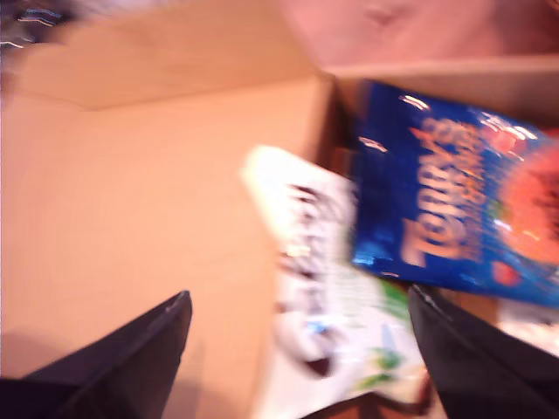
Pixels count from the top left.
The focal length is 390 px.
Depth-wise, point [291, 82] or point [135, 109]: which comes first? Tell me briefly. Point [291, 82] is closest.
how far is it point [165, 95] to point [104, 353]
Tell me briefly. Best guess: 234mm.
Need depth of point [404, 84] from the camera. Tell me briefly. Maybe 223mm.
How far is point [135, 109] away from point [414, 189]? Tell me briefly. Just about 202mm.
Please give distance of point [266, 30] from point [404, 84]. Tell me briefly. Roughly 87mm.
Tell me how far into the scene point [165, 95] sits, measured from the camera. Tell me briefly. The depth is 287mm.
